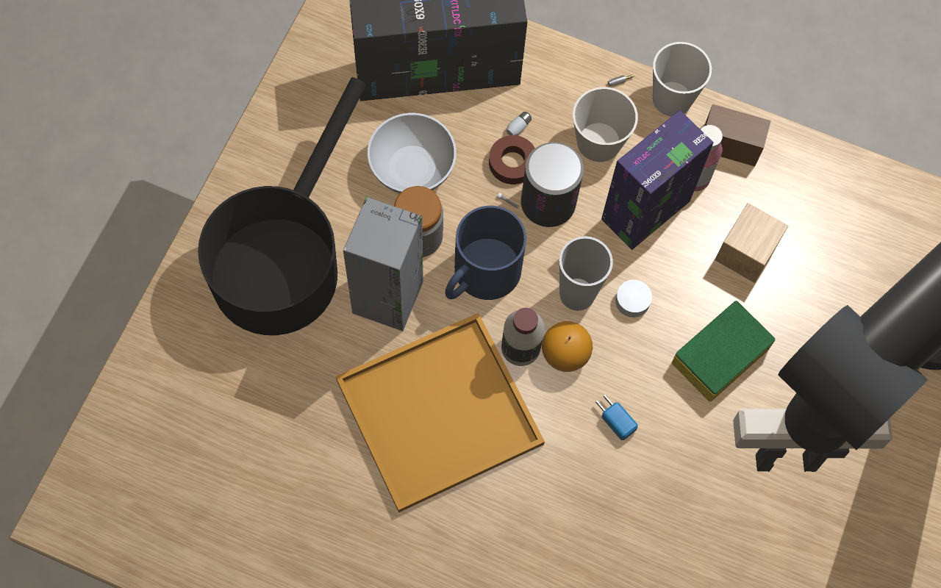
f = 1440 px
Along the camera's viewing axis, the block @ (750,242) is 1.84m out.
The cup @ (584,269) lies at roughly 1.86m from the camera.
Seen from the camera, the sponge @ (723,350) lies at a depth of 1.81m.
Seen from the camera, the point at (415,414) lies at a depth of 1.81m.
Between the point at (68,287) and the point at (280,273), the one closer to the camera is the point at (280,273).
